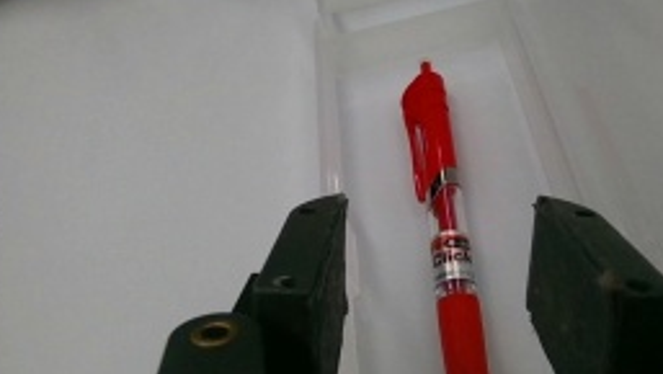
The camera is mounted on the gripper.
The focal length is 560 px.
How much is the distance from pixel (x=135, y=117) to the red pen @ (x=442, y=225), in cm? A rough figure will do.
About 15 cm apart.
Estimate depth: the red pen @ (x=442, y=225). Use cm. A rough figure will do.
Roughly 16 cm from the viewpoint.
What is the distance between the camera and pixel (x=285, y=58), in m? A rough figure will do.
Its depth is about 0.24 m.
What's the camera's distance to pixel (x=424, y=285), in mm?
The depth is 166 mm.
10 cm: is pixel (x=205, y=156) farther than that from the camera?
Yes.
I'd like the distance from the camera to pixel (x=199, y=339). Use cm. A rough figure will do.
I'd estimate 7 cm.
